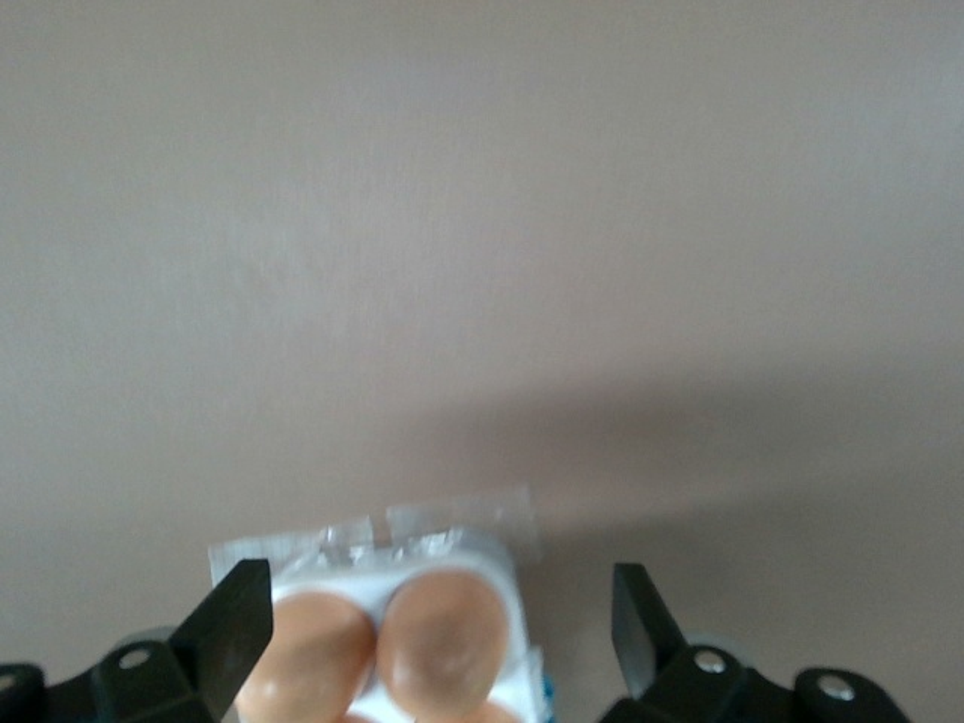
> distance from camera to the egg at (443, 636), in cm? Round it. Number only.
18
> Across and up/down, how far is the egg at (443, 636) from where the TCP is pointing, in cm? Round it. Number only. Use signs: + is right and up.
(0, -3)
